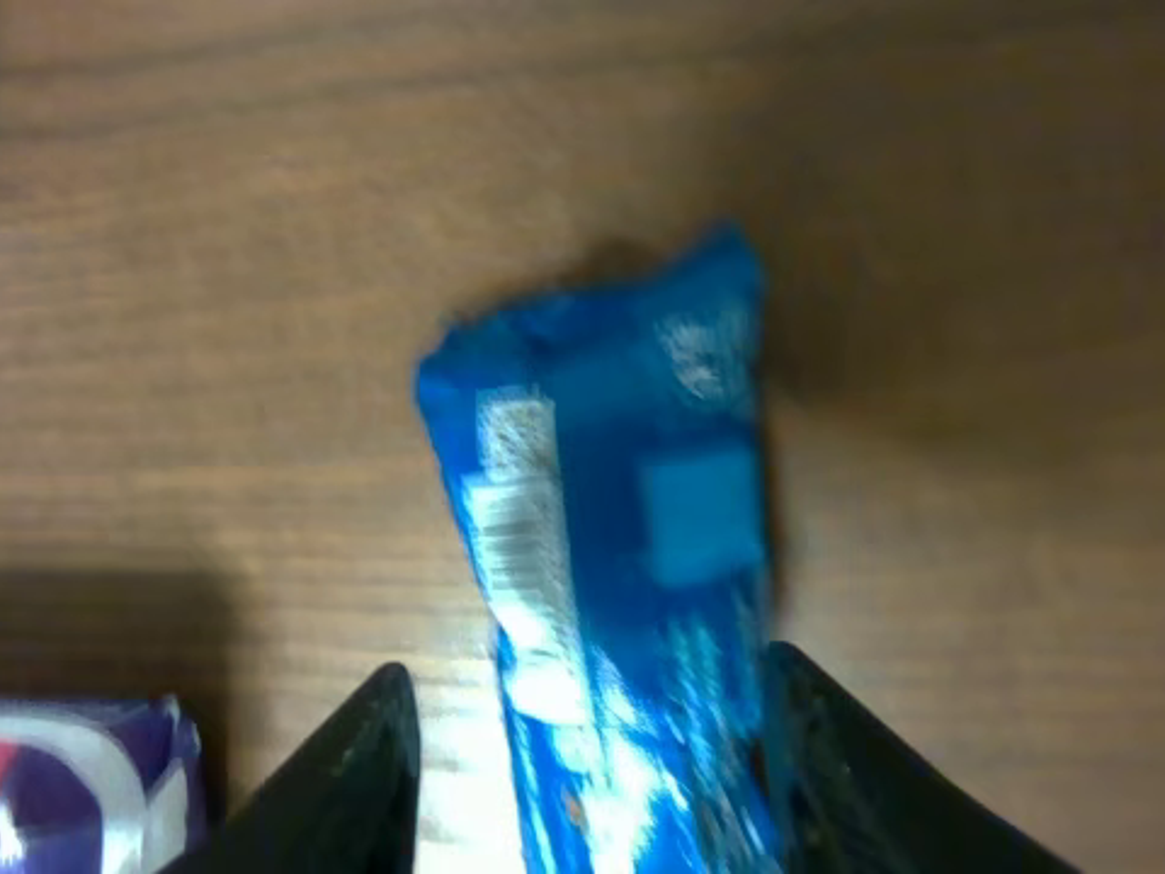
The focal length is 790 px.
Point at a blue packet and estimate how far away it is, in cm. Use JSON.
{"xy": [588, 404], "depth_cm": 11.8}
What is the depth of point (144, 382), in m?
0.167
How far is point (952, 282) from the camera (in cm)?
12.9
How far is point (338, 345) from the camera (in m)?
0.155
